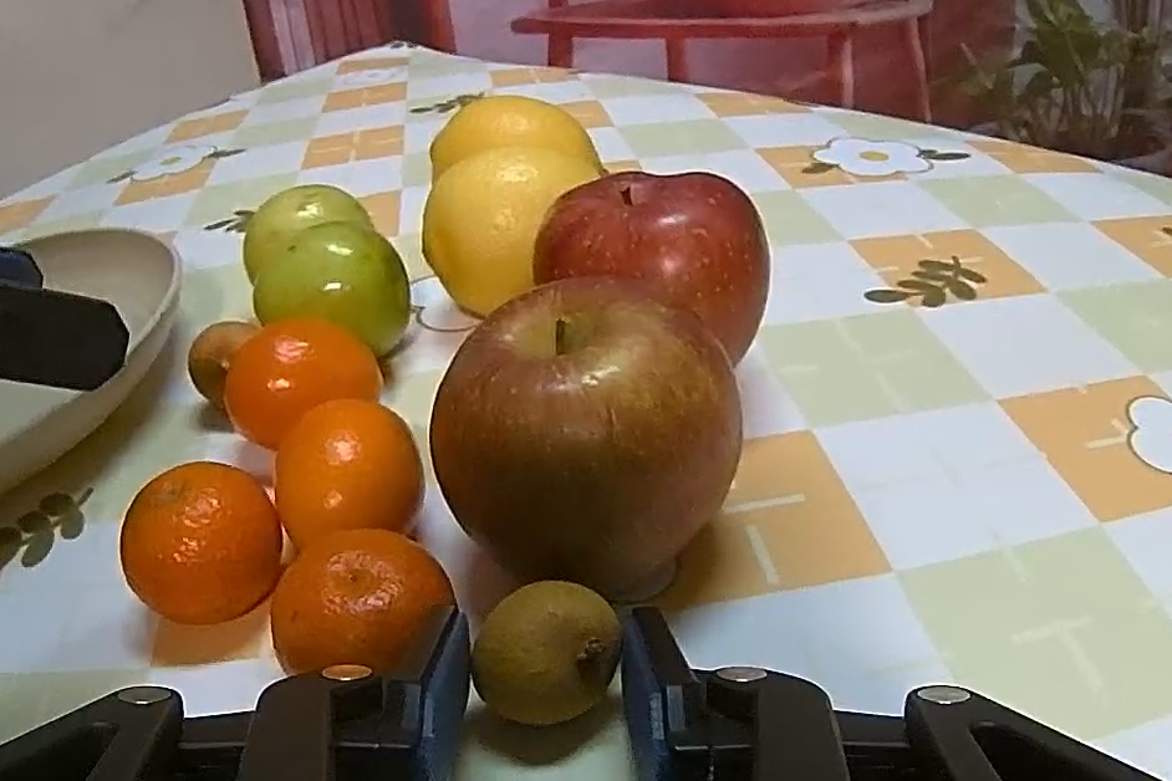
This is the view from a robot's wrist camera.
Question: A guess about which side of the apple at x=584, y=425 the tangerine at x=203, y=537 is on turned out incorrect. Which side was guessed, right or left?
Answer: right

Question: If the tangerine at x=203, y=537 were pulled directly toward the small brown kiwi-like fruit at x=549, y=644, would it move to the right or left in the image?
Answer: right

